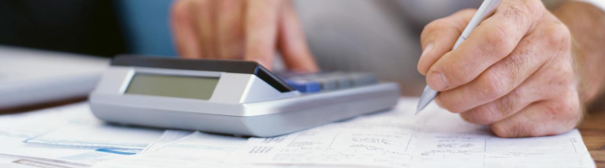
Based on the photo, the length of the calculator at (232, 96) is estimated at 197 millimetres.
